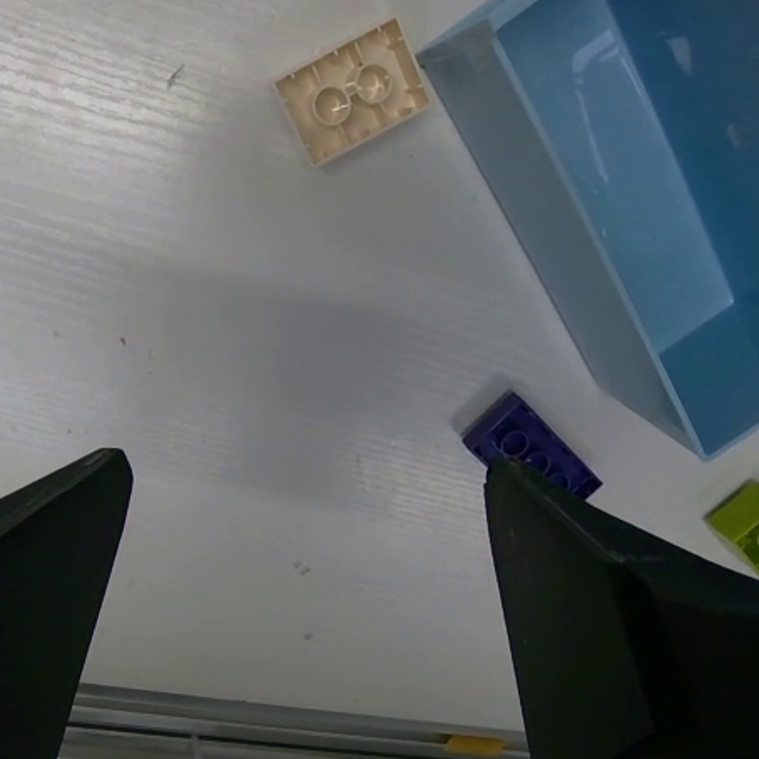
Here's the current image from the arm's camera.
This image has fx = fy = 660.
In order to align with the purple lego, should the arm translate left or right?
Right.

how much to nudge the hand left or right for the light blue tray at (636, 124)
Right by 4.9 inches.

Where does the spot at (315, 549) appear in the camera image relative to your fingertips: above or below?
Below.

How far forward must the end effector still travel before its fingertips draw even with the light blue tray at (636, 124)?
6.3 inches.

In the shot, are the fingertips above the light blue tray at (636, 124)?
No.

